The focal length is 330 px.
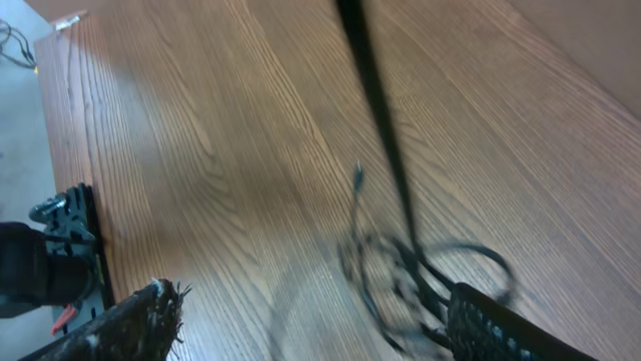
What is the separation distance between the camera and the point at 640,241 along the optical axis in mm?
379

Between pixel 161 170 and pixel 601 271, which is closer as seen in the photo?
pixel 601 271

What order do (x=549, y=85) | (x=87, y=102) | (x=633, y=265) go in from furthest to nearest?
(x=87, y=102)
(x=549, y=85)
(x=633, y=265)

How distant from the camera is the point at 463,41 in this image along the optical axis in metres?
0.516

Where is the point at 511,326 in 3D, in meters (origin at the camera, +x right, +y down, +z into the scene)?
(0.040, 0.031, 0.067)

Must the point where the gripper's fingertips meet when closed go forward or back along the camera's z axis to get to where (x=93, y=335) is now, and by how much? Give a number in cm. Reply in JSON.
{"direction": "back", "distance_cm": 3.2}

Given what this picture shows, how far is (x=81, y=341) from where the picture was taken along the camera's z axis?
60mm

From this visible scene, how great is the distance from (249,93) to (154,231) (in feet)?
0.858

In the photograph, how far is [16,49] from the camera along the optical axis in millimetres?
1908

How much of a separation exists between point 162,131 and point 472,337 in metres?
0.561

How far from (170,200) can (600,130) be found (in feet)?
2.014

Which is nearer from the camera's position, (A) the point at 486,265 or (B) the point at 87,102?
(A) the point at 486,265

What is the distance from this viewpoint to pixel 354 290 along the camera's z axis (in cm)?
40.6

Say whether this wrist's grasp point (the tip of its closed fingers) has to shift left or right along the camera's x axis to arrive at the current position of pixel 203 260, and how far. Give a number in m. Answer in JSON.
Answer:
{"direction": "left", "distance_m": 0.158}

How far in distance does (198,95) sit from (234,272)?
0.308 metres

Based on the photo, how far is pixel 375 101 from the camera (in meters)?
0.500

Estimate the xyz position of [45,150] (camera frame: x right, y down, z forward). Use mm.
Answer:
(-1347, -138, 1593)

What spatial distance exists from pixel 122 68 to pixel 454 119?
0.597 meters

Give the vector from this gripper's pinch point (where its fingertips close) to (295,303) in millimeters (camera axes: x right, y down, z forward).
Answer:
(-27, 123, 316)

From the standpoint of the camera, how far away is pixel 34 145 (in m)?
1.618

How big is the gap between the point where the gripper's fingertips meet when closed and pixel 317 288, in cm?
33.6

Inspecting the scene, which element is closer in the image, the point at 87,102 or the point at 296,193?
the point at 296,193

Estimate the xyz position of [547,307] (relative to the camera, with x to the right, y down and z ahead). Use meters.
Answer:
(0.264, 0.147, 0.369)

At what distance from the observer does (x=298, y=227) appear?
44.6 cm

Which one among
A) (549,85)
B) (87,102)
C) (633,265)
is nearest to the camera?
(633,265)

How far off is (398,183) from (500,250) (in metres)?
0.149

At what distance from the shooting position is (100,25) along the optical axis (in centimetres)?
66.5
